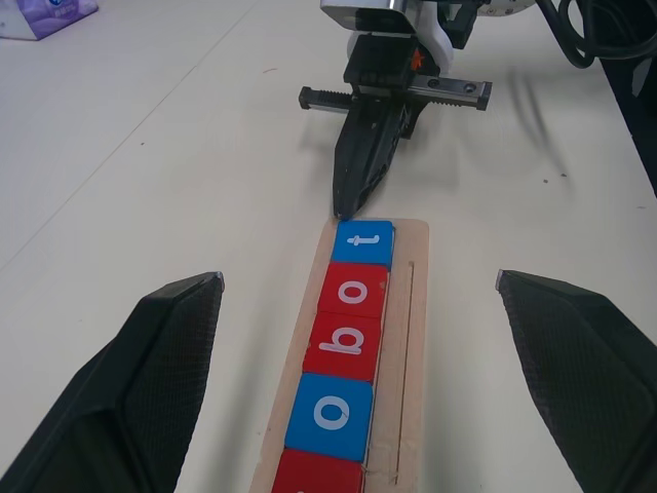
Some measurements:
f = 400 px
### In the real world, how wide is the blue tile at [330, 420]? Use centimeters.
About 3.1 cm

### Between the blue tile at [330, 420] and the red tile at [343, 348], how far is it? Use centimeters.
About 3.3 cm

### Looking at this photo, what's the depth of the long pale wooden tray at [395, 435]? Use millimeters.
About 163 mm

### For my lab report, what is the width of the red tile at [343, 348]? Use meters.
About 0.032 m

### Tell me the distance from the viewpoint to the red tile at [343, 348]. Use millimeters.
About 184 mm

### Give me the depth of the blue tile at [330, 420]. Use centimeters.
About 16.1 cm

